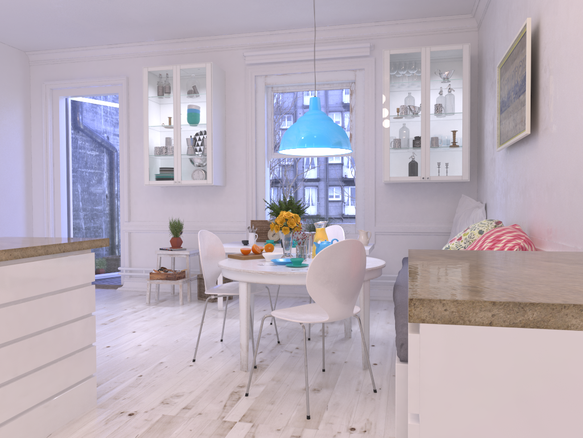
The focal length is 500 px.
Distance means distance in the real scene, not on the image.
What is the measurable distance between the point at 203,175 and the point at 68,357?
328 centimetres

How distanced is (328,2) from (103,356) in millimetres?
3662

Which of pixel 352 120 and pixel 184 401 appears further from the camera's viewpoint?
pixel 352 120

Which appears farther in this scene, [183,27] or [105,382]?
[183,27]

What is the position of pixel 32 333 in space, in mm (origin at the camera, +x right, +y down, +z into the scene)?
(-1114, 491, 2170)

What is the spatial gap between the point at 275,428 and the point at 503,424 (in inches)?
62.5

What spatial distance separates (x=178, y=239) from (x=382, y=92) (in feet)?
8.60

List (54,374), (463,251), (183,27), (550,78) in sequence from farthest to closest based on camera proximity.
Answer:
(183,27)
(550,78)
(54,374)
(463,251)

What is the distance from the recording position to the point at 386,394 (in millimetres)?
2702

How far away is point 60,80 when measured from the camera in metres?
6.27

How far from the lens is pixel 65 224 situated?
6.45 m

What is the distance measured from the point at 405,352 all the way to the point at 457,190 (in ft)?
11.8

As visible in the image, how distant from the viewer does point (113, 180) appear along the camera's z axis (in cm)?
705

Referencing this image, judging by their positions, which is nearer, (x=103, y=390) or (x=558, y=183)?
(x=558, y=183)

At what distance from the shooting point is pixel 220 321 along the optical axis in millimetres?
4423

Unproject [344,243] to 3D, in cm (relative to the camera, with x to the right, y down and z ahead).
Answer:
(26, 12, 249)

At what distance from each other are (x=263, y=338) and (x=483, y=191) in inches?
100

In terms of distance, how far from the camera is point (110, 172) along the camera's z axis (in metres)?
7.01

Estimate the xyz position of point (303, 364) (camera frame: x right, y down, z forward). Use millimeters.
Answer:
(74, 924, 3221)

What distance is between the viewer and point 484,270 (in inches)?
51.0

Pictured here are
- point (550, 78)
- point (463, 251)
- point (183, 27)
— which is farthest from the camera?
point (183, 27)

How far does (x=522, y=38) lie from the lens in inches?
113

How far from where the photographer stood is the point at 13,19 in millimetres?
5194
